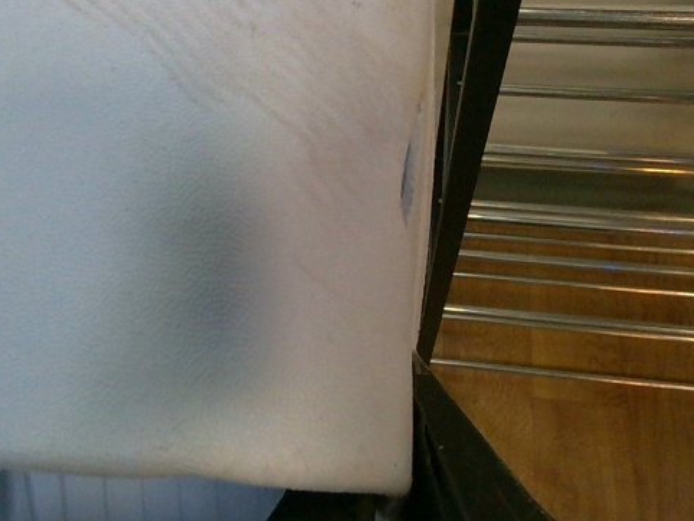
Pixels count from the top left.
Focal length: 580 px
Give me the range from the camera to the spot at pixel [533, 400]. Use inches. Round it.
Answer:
That's 24 inches.
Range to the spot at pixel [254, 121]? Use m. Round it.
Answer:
It's roughly 0.06 meters from the lens.
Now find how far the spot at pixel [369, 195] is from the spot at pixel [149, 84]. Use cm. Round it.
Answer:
I get 3 centimeters.
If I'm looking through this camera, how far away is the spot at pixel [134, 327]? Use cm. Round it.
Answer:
Approximately 6 centimeters.
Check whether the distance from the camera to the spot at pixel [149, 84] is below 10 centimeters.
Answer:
yes
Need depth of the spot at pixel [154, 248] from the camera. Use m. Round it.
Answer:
I'd estimate 0.06 meters.
